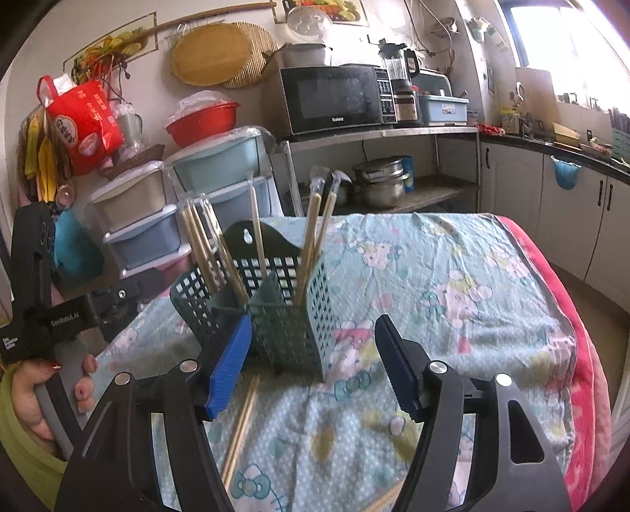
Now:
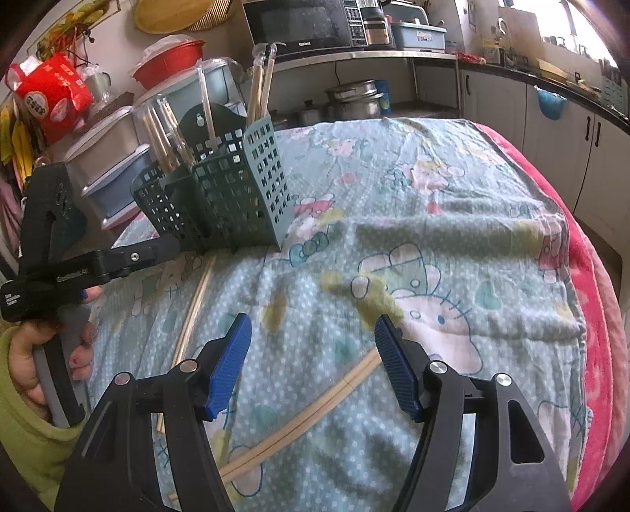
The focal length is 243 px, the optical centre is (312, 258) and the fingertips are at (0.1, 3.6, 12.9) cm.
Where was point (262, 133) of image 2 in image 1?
[318, 277]
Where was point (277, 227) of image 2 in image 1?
[323, 362]
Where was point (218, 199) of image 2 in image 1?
[269, 335]
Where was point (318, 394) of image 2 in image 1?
[360, 508]
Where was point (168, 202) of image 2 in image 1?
[213, 320]
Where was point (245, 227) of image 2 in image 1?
[292, 359]
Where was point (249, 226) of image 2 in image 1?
[296, 358]
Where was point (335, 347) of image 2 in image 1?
[373, 474]
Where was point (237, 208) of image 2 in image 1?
[288, 345]
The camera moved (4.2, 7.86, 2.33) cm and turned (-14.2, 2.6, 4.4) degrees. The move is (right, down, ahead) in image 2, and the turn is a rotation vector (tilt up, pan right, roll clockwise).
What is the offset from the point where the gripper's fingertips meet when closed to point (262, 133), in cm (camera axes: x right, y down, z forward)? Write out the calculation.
Match in image 1: (318, 277)
Lens distortion: too large to triangulate
Estimated depth ≈ 20.5 cm
Right of the camera ≈ -4.7 cm
Down from the camera ≈ -11.9 cm
From the fingertips = (right, down, depth) − fingertips = (-4.7, -11.9, 20.5) − (0.1, 3.6, 12.9) = (-4.8, -15.5, 7.6) cm
If I closed now, would that point be between the fingertips? no
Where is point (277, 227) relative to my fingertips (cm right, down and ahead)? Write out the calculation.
Match in image 1: (323, 362)
Lens distortion: too large to triangulate
Estimated depth ≈ 24.0 cm
Right of the camera = (x − centre x) × depth / focal length = (277 − 312) × 24.0 / 243 = -3.5 cm
Down from the camera = (y − centre y) × depth / focal length = (227 − 258) × 24.0 / 243 = -3.1 cm
From the fingertips = (right, down, depth) − fingertips = (-3.5, -3.1, 24.0) − (0.1, 3.6, 12.9) = (-3.6, -6.7, 11.1) cm
If I closed now, would that point be between the fingertips? no
